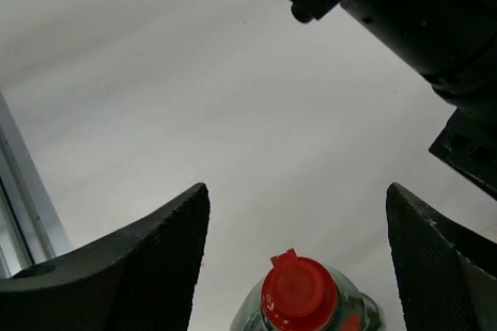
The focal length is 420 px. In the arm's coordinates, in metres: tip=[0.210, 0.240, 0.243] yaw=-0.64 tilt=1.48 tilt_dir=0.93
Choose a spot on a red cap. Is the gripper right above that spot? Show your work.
Red cap: pixel (298, 289)
Spot straight below the gripper: (295, 323)
Gap right in the image ≈ 0.002 m
Gap up in the image ≈ -0.024 m, ignoring height (the point only appears above the landing spot because of the viewpoint)
Image right, in the arm's axes = (cos(yaw), sin(yaw)) = (cos(-0.64), sin(-0.64)) = (0.802, -0.597)
Image up, in the arm's axes = (-sin(yaw), cos(yaw)) = (0.597, 0.802)
Move = gap right · image right + gap up · image up = 0.002 · (0.802, -0.597) + (-0.024) · (0.597, 0.802) = (-0.013, -0.020) m
Target = tip + move = (0.210, 0.240) + (-0.013, -0.020) = (0.197, 0.220) m
Length of the move = √((-0.013)² + (-0.020)²) = 0.024 m
Lined up (within 0.02 m)? 0.024 ≥ 0.02, so no
